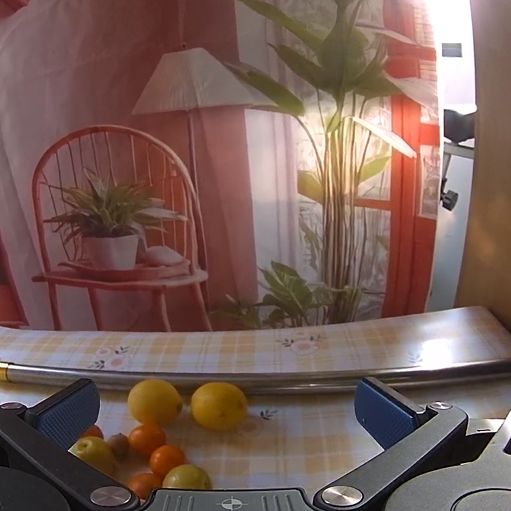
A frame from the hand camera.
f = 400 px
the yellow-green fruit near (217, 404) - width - 6.0 centimetres.
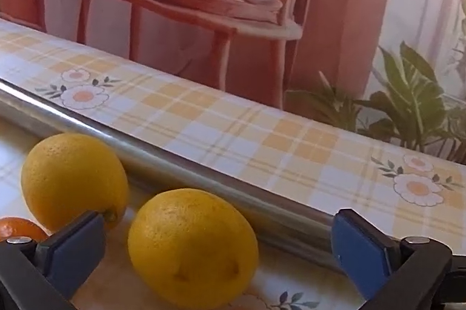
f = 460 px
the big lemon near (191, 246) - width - 5.9 centimetres.
